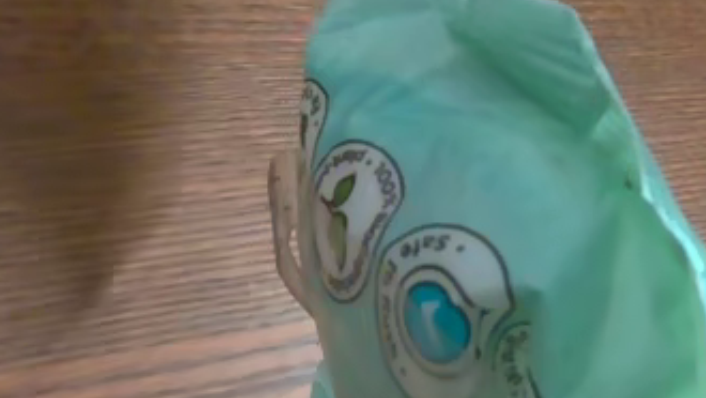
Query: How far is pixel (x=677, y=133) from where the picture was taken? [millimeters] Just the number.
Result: 201
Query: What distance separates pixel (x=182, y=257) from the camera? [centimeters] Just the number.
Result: 15.8
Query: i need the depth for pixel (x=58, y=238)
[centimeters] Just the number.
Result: 14.7
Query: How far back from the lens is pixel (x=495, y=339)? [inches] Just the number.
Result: 2.3
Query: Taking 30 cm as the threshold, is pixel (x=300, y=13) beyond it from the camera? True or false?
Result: False.
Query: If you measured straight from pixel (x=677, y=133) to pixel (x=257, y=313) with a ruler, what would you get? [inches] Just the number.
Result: 5.3
